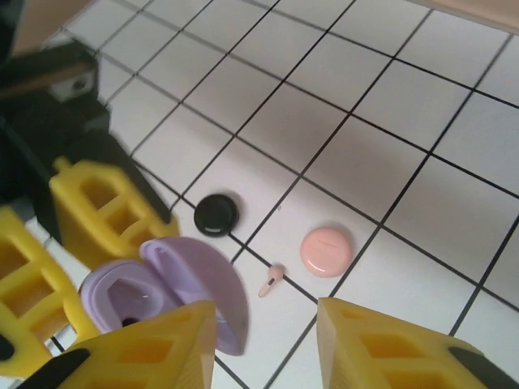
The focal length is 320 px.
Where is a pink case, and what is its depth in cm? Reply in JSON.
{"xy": [326, 250], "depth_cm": 30.4}
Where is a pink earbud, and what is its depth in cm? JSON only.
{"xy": [272, 280], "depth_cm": 31.0}
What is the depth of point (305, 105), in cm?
39.7
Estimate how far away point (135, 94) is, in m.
0.46
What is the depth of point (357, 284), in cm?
30.6
